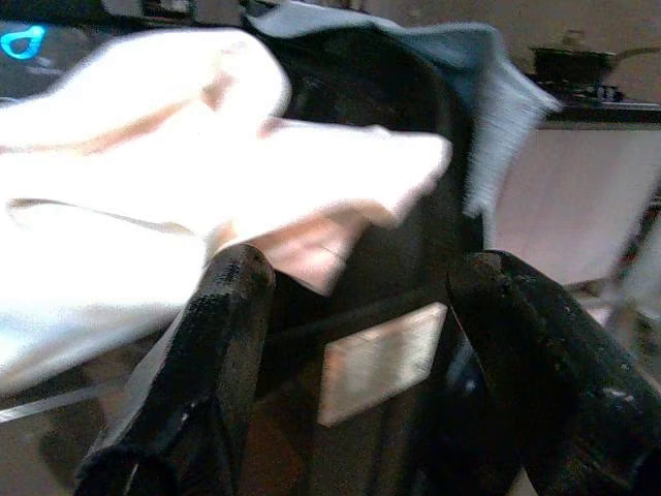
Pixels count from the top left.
The surface at (60, 339) sits 100 millimetres from the camera.
The surface at (219, 355) sits 62 millimetres from the camera.
The surface at (199, 110) sits 123 millimetres from the camera.
The surface at (111, 129) sits 112 millimetres from the camera.
The surface at (250, 392) sits 73 millimetres from the camera.
The surface at (155, 250) sits 104 millimetres from the camera.
The estimated distance from the surface at (155, 250) to the surface at (144, 91) is 46 millimetres.
In camera coordinates, the surface at (144, 91) has a depth of 115 millimetres.
